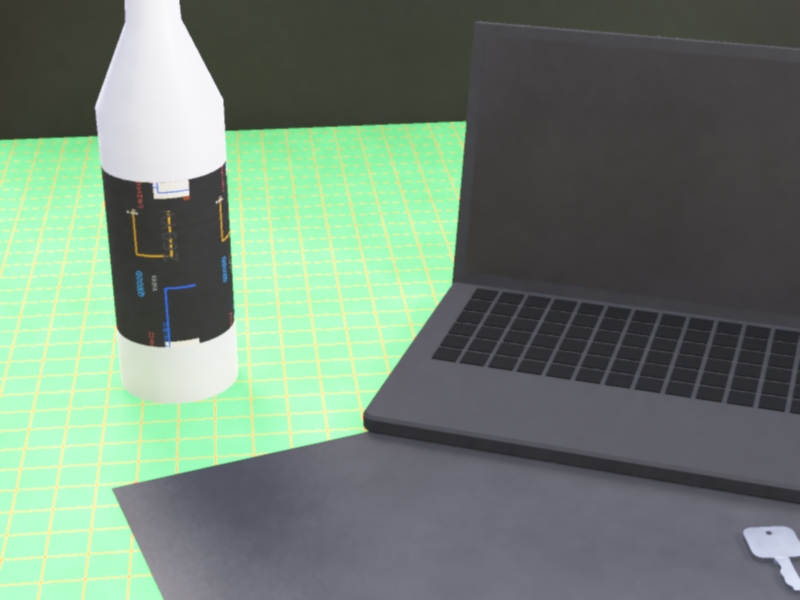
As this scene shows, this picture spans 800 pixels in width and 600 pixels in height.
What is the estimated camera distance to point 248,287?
110.3 centimetres

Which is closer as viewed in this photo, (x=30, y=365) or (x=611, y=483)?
(x=611, y=483)

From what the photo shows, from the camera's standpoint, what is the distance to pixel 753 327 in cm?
101.2

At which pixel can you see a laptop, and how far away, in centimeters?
(620, 264), 104.2 centimeters

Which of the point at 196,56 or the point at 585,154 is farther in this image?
the point at 585,154

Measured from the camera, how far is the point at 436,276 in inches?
44.07

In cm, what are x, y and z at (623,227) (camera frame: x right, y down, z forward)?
(15.5, -5.0, 103.7)

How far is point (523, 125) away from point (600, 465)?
11.11 inches

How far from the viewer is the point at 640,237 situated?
1.035m

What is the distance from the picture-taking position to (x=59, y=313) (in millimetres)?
1064

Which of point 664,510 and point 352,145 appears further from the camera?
point 352,145

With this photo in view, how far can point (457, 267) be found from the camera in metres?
1.078

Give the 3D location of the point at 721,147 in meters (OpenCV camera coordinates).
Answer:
(0.217, -0.103, 1.008)

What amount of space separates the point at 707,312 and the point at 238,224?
39.3cm

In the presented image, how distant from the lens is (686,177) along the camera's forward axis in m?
1.019

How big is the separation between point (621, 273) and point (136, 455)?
0.364 meters

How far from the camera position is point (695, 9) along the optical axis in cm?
141.5

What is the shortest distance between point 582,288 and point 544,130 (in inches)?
4.49
